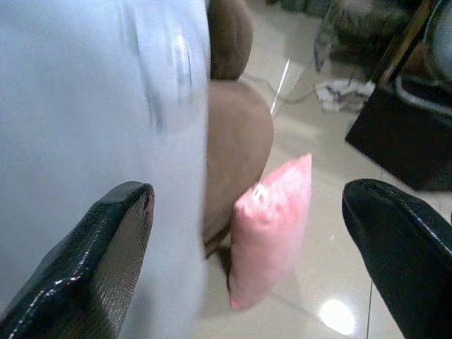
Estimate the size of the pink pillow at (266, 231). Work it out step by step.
Real size ~ 38.0 cm
Endpoints: (253, 304), (279, 167)
Apparent size = sqrt((279 - 253)**2 + (304 - 167)**2) = 139 px
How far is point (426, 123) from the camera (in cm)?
108.1
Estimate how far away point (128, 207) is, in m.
0.08
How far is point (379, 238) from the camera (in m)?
0.08
